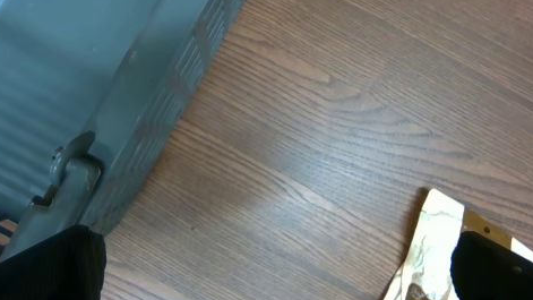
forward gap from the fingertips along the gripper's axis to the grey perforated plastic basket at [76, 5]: 34cm
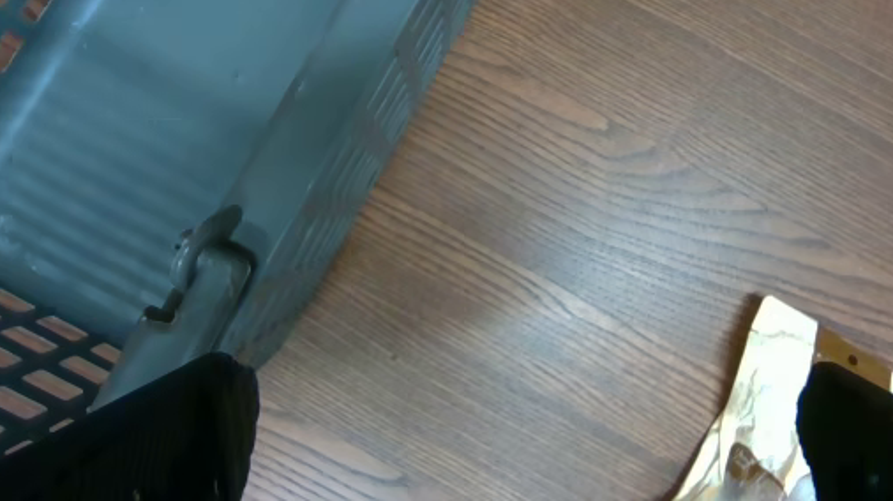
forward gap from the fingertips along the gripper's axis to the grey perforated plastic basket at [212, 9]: 34cm
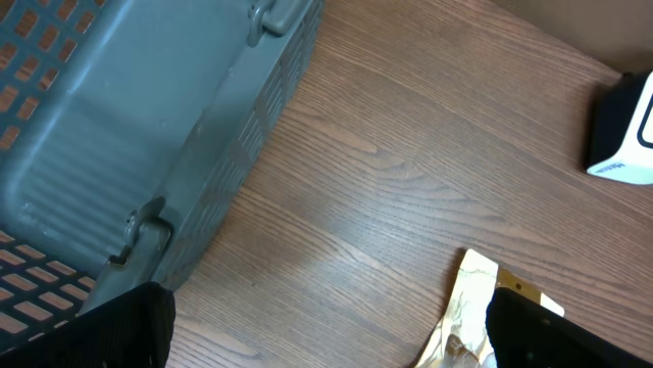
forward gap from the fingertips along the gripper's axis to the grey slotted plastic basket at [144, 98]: 33cm
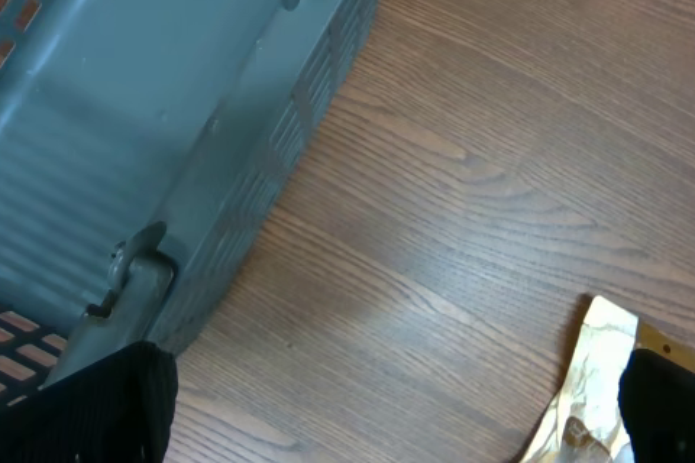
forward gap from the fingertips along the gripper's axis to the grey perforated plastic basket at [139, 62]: 34cm
